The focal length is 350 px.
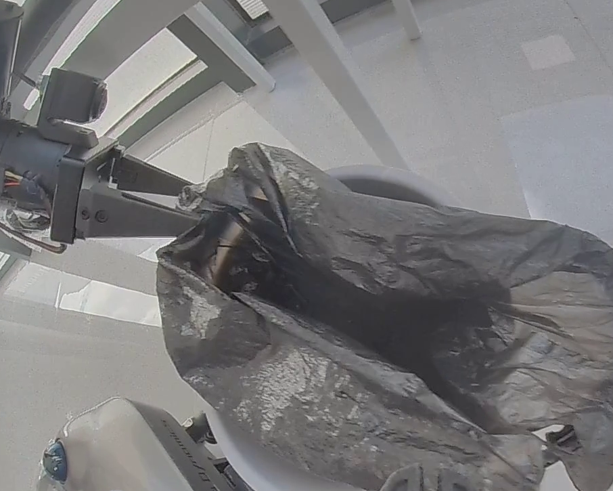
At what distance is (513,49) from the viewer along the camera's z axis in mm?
489

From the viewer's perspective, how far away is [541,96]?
426mm

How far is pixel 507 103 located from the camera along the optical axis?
0.455m

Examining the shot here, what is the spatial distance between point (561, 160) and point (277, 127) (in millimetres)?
551

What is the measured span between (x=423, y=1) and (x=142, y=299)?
914 mm

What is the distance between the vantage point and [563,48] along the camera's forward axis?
17.13 inches

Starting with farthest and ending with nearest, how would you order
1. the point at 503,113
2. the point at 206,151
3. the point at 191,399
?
1. the point at 206,151
2. the point at 191,399
3. the point at 503,113

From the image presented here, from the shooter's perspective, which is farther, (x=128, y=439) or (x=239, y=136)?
(x=239, y=136)

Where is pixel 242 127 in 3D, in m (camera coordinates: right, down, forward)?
(-0.154, -0.267, 0.820)

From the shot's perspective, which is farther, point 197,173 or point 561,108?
point 197,173

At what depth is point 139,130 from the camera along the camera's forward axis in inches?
42.70

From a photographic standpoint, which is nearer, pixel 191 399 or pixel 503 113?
pixel 503 113

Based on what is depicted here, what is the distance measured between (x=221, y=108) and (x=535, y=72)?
0.739m

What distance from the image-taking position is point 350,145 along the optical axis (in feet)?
1.979

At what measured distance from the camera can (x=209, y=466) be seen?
30.4 centimetres

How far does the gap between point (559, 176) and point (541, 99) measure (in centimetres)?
14.6

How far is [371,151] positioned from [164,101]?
0.723 metres

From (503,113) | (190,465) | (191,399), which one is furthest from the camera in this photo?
(191,399)

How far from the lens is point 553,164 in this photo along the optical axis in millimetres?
377

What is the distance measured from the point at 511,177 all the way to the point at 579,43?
0.306 metres

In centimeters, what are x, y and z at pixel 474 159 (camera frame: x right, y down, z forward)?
(22.8, -12.8, 45.0)

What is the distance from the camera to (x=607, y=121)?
35.0 centimetres

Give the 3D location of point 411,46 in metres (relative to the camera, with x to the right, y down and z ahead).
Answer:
(0.177, -0.393, 0.621)
